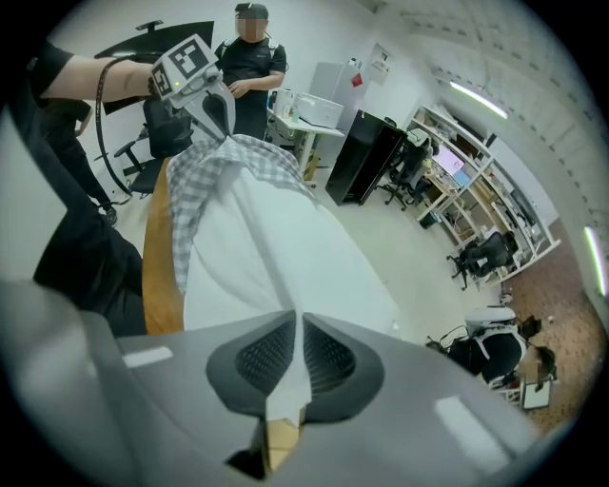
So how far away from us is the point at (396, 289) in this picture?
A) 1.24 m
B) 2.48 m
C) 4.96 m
A
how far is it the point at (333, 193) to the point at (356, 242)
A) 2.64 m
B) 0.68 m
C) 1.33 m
B
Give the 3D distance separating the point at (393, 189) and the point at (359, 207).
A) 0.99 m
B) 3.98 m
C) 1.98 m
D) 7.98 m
A
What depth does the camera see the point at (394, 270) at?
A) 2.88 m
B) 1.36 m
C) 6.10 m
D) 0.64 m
B
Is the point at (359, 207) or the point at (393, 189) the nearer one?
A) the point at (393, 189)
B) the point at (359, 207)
B
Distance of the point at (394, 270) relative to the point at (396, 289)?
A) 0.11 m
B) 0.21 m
B
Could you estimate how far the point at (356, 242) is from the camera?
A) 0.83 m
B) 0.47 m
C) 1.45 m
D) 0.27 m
C
